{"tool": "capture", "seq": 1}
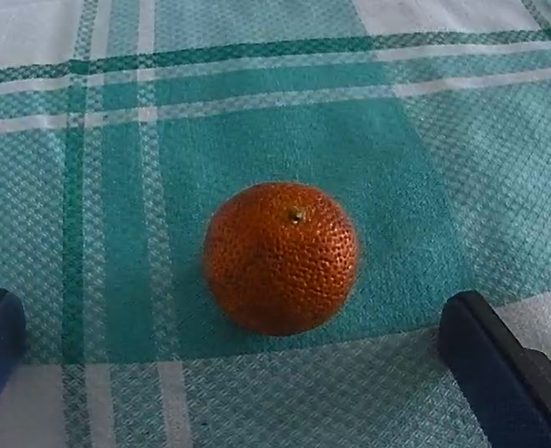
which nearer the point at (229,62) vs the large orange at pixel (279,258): The large orange at pixel (279,258).
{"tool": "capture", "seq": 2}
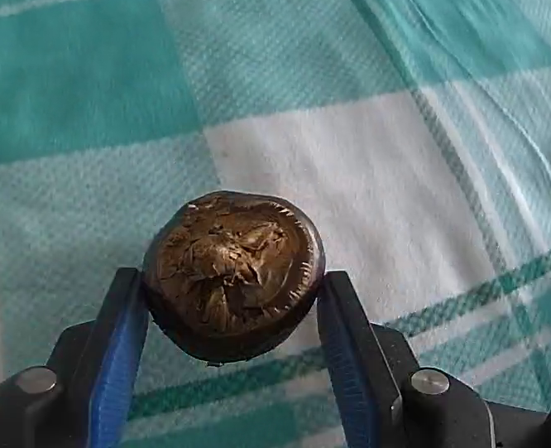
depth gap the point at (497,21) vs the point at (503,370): 6.9 centimeters.
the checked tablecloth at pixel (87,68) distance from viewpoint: 16.4 centimeters.
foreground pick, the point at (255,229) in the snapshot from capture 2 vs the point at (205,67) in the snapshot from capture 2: The point at (255,229) in the snapshot from capture 2.
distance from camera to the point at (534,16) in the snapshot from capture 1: 18.0 centimeters.
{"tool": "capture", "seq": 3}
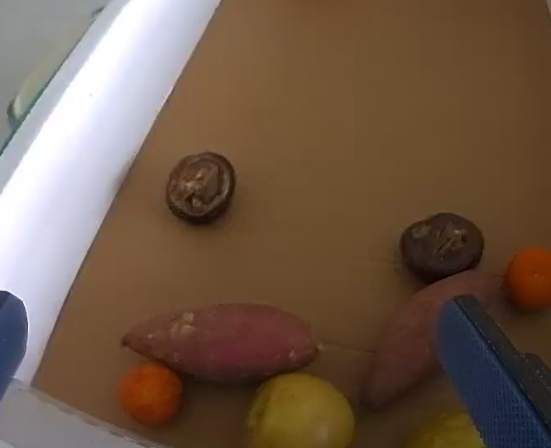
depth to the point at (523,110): 33.1 centimeters.
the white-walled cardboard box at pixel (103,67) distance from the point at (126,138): 5.8 centimeters.
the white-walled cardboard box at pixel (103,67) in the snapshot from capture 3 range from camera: 25.6 centimeters.
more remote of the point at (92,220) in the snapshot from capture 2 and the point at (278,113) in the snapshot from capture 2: The point at (278,113) in the snapshot from capture 2.
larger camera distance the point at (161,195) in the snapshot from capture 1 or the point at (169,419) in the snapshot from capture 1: The point at (161,195) in the snapshot from capture 1.
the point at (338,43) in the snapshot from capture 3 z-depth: 37.1 centimeters.
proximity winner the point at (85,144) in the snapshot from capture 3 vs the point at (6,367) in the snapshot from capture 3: The point at (6,367) in the snapshot from capture 3.
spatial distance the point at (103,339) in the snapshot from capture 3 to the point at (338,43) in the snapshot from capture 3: 26.9 centimeters.
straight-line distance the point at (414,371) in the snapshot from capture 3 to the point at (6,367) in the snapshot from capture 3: 18.4 centimeters.
